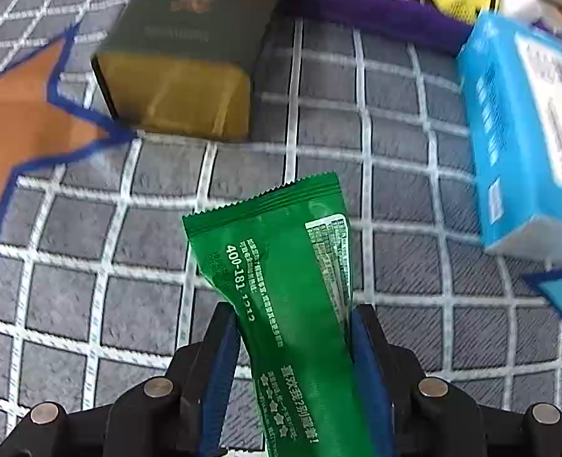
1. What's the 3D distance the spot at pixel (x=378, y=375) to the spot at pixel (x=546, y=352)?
About 16.7 centimetres apart.
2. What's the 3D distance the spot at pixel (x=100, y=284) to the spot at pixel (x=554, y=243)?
About 23.9 centimetres apart.
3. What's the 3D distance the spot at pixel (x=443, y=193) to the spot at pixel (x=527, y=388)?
About 12.6 centimetres apart.
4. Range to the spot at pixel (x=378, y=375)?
Roughly 8.7 centimetres.
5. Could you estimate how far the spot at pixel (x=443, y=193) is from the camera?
Around 21.2 centimetres.
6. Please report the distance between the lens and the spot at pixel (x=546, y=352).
18.1 centimetres from the camera.
